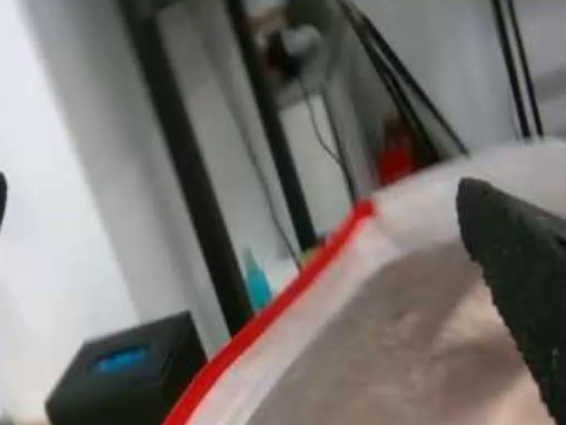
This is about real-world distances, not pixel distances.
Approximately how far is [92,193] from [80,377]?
0.204 meters

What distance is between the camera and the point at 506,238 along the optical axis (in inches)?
4.45

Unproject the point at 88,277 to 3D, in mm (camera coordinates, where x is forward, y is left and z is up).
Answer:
(808, 304, -77)

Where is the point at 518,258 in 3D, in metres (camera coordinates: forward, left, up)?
(0.109, -0.043, -0.006)

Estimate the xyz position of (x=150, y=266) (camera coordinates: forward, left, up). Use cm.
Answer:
(86.4, 21.8, -6.7)

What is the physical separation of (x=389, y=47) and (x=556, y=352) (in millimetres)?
2672

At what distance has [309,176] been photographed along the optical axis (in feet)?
6.090

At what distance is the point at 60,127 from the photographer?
73.4cm

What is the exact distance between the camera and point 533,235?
0.105 meters

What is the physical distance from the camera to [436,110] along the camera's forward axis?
9.036 ft

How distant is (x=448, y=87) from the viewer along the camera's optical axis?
271.9cm

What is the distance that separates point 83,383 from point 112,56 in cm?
39.4

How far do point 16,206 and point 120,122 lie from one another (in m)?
0.193

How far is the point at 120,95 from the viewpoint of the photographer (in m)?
0.859

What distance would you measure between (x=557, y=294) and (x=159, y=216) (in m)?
0.849

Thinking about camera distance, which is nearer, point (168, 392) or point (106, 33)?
point (168, 392)

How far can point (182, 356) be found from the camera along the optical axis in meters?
0.727

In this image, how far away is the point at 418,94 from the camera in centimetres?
270.6

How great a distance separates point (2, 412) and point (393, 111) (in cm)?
224.7
